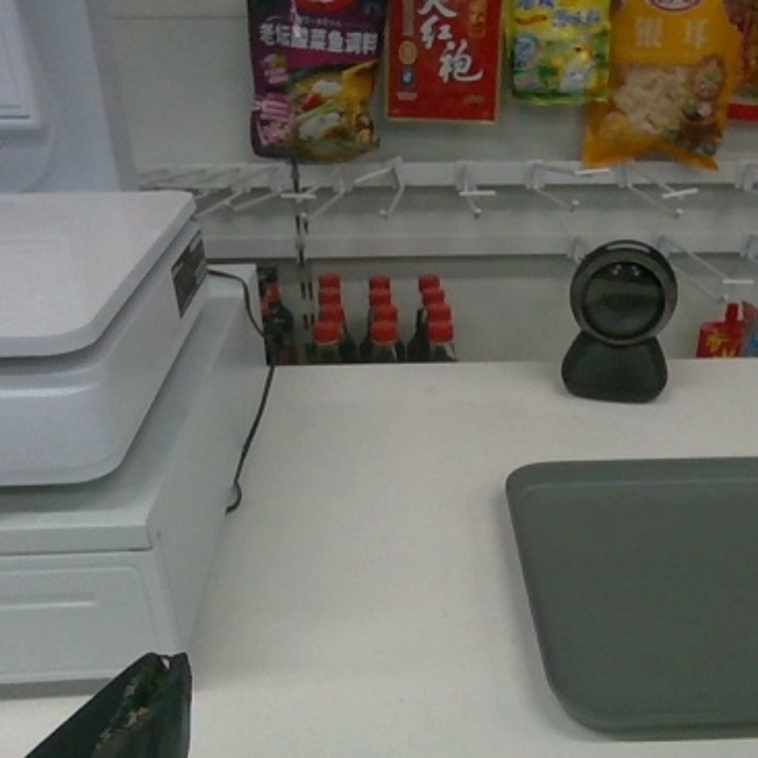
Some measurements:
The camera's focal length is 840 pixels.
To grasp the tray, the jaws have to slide right.
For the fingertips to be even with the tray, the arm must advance 325 millimeters.
